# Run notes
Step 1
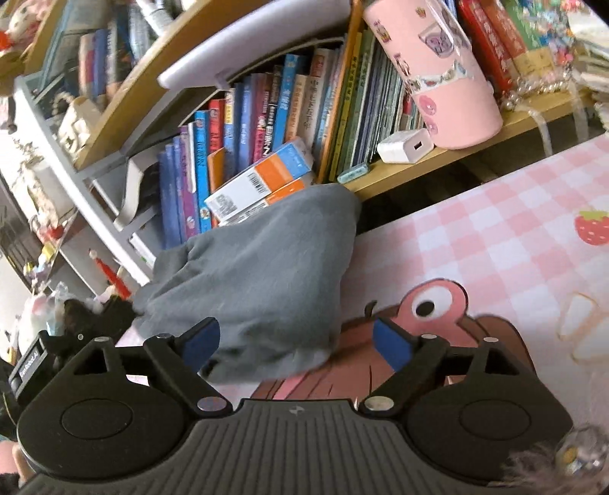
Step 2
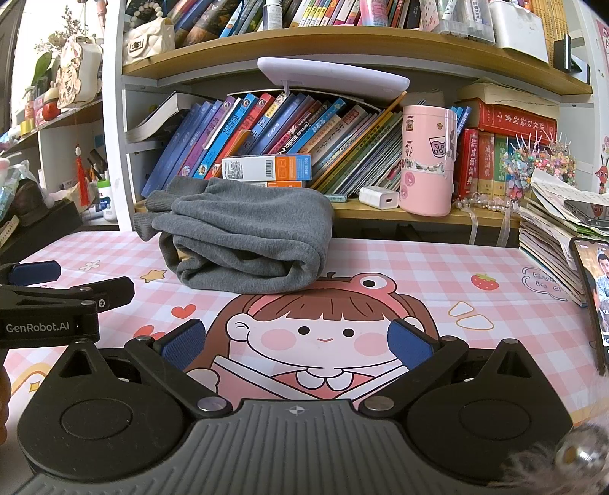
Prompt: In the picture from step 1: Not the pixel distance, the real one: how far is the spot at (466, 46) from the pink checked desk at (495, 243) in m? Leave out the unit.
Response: 0.188

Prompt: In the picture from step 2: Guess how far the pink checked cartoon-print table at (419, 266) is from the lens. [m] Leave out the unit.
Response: 0.328

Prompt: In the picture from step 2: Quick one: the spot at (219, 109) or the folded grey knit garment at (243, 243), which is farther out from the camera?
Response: spot at (219, 109)

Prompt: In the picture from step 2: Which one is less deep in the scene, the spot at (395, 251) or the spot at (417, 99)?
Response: spot at (395, 251)

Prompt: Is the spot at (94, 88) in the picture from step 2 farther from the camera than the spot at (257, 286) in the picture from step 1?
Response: yep

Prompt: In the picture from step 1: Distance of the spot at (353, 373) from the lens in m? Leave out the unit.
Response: 0.167

